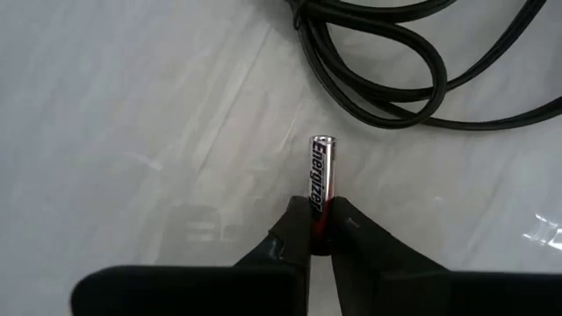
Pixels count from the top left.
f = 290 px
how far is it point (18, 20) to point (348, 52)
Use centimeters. 12.9 cm
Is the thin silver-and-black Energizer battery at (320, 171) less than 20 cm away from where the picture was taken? yes
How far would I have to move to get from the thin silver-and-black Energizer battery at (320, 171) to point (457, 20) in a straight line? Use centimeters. 8.2 cm
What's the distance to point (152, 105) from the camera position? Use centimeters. 10.9 cm
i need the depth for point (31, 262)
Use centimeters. 10.6 cm
